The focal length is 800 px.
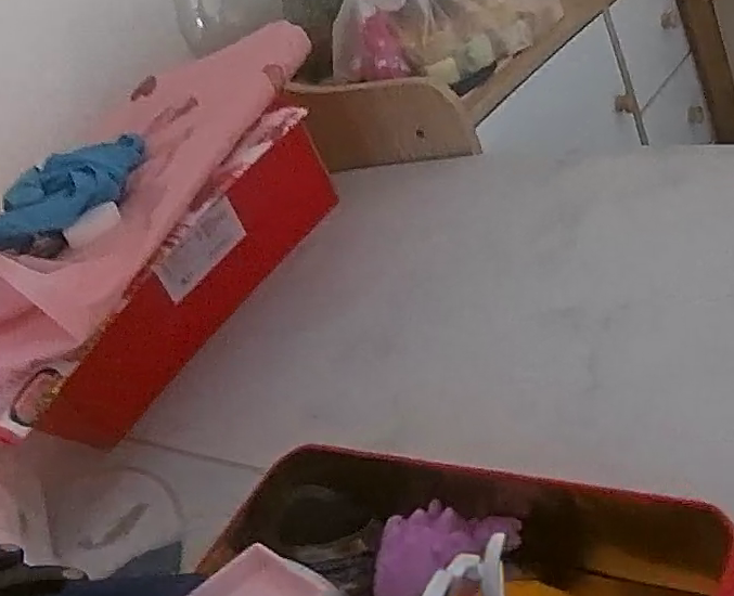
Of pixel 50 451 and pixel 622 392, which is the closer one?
pixel 622 392

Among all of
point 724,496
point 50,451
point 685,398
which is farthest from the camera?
point 50,451

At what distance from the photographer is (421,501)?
27.8 cm

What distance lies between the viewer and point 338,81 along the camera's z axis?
2.321 feet

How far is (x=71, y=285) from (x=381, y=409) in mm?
171

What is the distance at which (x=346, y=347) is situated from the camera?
1.556 ft

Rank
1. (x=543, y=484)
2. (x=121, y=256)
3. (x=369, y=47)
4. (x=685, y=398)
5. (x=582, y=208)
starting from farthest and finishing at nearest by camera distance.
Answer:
(x=369, y=47) > (x=582, y=208) > (x=121, y=256) > (x=685, y=398) > (x=543, y=484)

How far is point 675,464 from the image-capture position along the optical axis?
0.296m

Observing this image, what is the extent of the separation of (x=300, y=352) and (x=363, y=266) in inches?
3.40

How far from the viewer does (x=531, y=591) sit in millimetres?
213

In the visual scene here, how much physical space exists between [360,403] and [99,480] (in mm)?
188

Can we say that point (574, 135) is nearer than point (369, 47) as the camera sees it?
No

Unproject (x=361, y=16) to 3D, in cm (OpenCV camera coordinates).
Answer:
(-1.1, -24.4, 66.9)

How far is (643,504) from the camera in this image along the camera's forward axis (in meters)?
0.215

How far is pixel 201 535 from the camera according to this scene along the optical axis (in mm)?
394

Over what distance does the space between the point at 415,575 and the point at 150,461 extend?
0.908ft

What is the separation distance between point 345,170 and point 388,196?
0.098 m

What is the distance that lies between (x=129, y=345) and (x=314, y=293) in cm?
12.9

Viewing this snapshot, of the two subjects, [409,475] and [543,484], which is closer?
[543,484]

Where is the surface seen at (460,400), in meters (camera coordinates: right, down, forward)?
(0.045, 0.050, 0.388)

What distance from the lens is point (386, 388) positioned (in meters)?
0.424

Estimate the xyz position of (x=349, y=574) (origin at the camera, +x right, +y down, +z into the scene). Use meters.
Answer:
(-0.007, 0.096, 0.272)

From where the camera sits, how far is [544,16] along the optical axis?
0.737 meters
